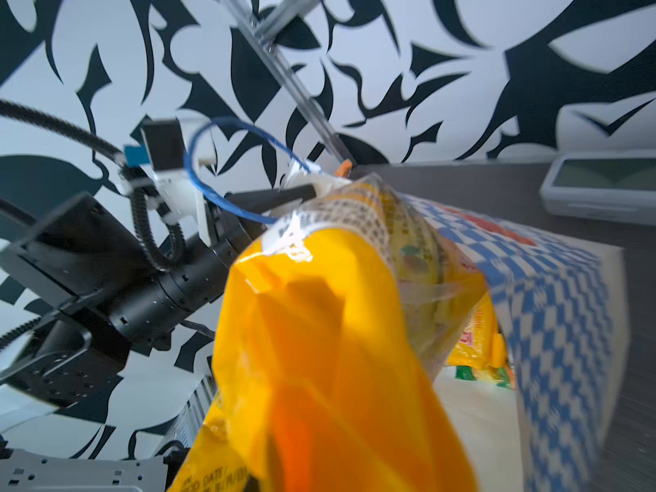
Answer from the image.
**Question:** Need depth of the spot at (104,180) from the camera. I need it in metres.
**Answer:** 0.589

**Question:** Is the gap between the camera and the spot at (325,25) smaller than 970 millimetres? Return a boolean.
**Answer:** true

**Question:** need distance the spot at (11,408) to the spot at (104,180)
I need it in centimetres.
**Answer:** 48.4

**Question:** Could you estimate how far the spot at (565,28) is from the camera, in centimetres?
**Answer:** 35.9

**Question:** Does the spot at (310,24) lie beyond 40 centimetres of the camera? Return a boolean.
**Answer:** true

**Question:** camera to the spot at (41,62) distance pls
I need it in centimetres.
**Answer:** 49.9

